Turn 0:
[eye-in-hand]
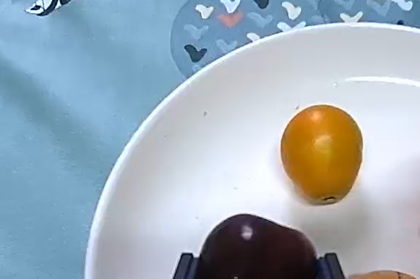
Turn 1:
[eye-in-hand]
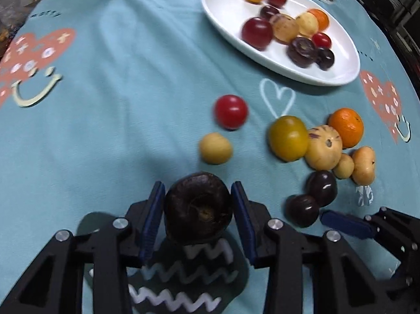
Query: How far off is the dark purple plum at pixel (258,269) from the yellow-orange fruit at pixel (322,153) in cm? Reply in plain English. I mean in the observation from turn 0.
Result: Best guess: 9.1 centimetres.
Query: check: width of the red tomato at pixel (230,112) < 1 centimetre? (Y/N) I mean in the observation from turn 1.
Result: N
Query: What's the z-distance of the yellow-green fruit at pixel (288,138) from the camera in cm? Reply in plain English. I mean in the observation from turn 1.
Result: Somewhere near 15.5 centimetres.
